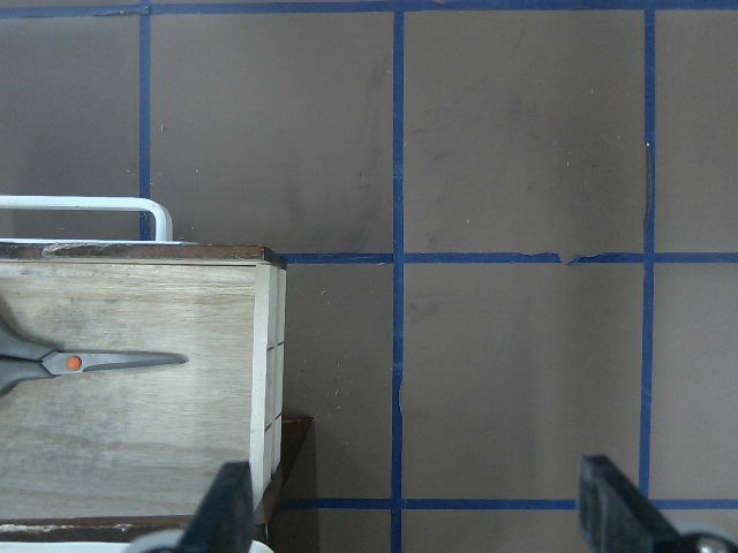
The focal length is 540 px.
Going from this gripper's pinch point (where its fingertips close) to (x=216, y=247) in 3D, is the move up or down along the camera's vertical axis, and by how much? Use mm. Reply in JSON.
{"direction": "up", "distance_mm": 77}

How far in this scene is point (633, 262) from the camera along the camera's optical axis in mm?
508

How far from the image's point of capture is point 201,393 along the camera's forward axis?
394 mm

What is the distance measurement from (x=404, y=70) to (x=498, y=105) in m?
0.095

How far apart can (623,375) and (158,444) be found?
0.416 metres

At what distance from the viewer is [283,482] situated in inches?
15.12

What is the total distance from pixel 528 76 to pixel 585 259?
18.1 centimetres

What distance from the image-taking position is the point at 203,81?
1.672 ft

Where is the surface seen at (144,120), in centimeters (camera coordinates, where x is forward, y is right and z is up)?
(51.2, -21.6, 15.2)

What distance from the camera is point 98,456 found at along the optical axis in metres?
0.393

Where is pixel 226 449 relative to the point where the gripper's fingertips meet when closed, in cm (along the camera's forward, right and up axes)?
(23.2, -11.8, -6.8)

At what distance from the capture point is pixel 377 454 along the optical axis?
1.700ft

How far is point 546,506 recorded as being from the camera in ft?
1.697

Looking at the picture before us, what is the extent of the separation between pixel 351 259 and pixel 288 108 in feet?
0.510

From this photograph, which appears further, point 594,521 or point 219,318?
point 219,318

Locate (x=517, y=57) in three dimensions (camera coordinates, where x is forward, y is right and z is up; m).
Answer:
(0.504, 0.138, 0.209)

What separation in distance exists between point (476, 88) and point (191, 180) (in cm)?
28.5

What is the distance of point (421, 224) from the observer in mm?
511

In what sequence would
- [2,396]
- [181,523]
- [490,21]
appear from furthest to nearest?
[490,21]
[2,396]
[181,523]

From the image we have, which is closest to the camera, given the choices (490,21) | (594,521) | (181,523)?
(594,521)

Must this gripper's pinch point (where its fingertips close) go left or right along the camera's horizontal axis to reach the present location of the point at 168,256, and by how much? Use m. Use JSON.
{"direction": "left", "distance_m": 0.137}

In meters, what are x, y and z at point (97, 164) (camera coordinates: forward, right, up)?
(0.514, -0.263, 0.110)

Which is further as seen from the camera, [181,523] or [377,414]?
[377,414]

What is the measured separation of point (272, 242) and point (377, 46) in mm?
211

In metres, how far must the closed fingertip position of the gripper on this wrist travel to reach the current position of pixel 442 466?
0.382

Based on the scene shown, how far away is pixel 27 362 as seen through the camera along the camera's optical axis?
0.389 metres

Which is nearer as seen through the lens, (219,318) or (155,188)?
(219,318)
